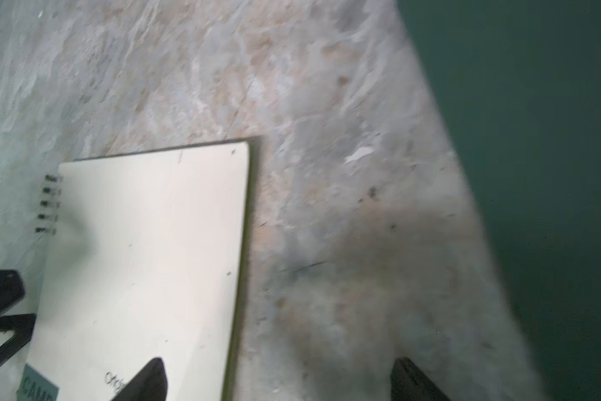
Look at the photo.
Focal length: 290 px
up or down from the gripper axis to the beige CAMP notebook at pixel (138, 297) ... down
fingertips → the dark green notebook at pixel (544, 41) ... 13.2 cm
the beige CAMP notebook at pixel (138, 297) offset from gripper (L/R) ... left by 8.0 cm
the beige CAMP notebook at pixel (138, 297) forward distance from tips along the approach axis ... 6.6 cm
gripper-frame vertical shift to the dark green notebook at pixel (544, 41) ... up by 9.2 cm
